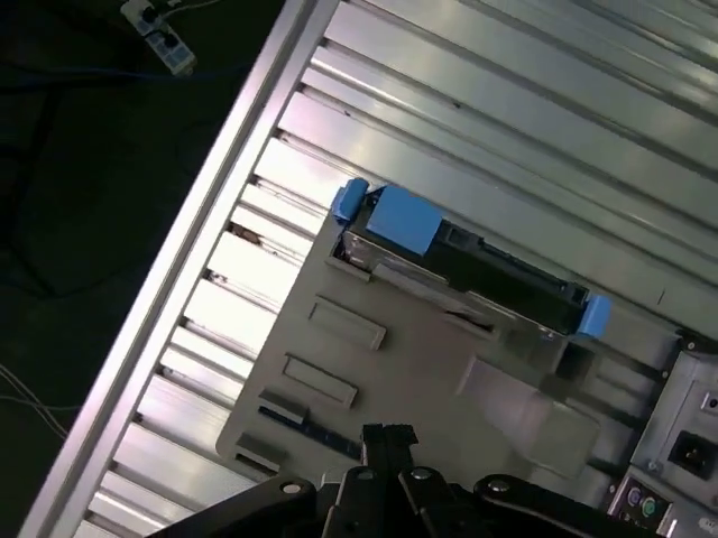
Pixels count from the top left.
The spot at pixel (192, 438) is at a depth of 0.330 m.
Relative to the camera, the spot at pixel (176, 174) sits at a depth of 1.175 m.
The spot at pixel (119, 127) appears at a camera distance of 1.172 m.
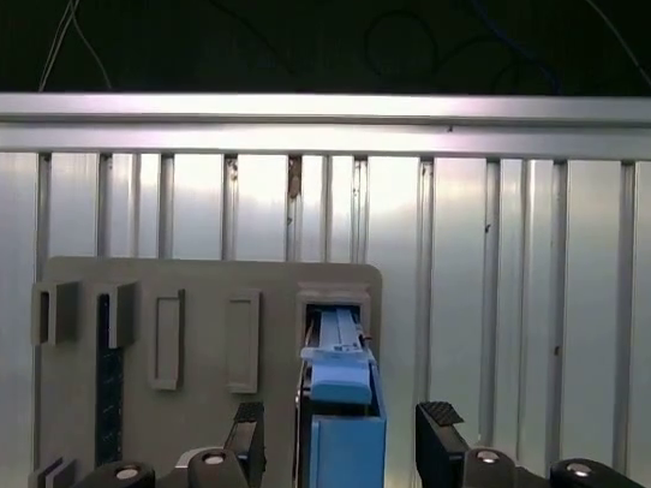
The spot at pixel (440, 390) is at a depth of 0.290 m.
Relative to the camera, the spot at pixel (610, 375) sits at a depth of 0.289 m.
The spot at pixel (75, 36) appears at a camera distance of 1.137 m.
